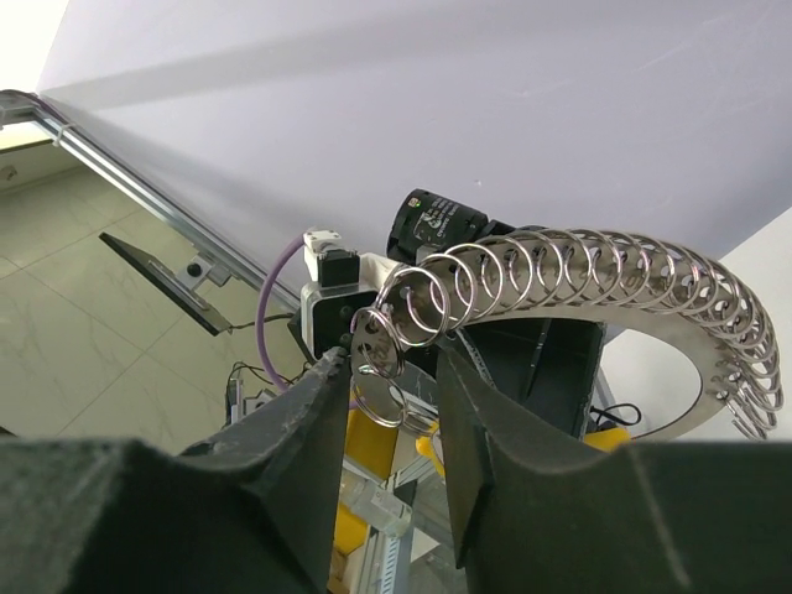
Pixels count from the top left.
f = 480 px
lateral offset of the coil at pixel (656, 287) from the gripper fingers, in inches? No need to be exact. Roughly 3 in right.
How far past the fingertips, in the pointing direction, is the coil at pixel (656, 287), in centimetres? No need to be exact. Roughly 2 cm ahead of the tips.
